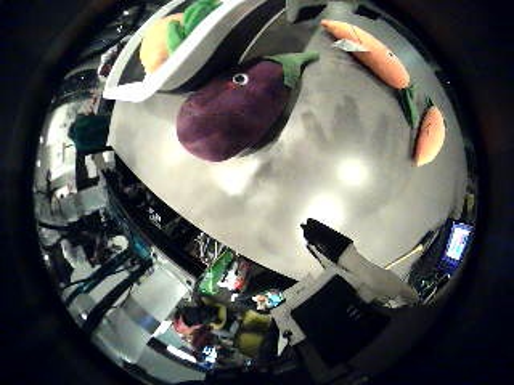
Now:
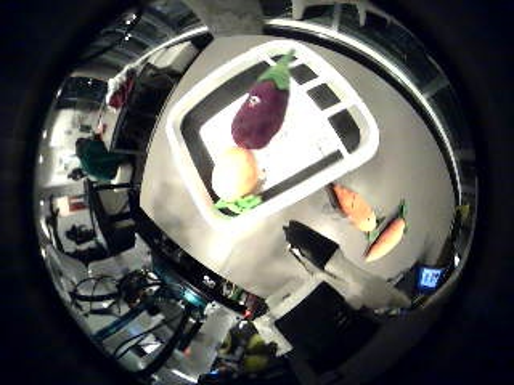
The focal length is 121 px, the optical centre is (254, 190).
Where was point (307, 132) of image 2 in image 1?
out of view
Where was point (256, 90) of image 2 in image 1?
moved
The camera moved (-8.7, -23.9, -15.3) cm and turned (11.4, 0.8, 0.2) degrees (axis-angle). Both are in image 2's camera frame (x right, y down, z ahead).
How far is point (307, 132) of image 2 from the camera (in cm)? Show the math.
Same point in image 1: out of view, so can't triangulate
Estimated depth ≈ 23.8 cm
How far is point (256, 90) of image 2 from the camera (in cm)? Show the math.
Same point in image 1: it moved, so can't triangulate
Estimated depth ≈ 16.4 cm
